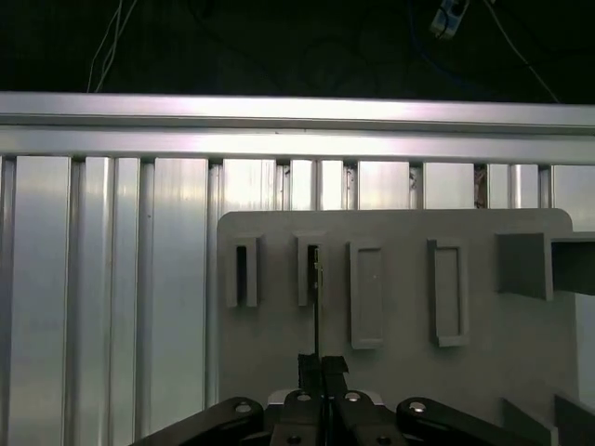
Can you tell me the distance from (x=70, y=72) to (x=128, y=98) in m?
1.06

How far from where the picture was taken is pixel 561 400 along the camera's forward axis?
20.7cm

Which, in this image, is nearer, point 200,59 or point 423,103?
point 423,103

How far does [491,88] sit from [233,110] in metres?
1.11

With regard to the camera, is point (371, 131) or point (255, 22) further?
point (255, 22)

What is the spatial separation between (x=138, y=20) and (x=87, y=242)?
1.09 meters

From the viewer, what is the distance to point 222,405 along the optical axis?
0.10m

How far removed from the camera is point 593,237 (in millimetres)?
176

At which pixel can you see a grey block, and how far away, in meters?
(304, 269), 0.195 meters

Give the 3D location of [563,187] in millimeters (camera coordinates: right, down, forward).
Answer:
(164, -25, 223)

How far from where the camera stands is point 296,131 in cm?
22.0

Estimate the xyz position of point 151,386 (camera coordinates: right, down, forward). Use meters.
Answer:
(-0.083, 0.091, 0.210)

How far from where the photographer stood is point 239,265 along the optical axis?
7.47 inches

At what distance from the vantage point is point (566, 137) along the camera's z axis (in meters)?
0.23

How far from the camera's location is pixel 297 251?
208 millimetres

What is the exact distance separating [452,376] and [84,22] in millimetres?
1296

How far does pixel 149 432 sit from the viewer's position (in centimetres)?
20.9

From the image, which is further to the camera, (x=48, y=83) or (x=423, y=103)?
(x=48, y=83)
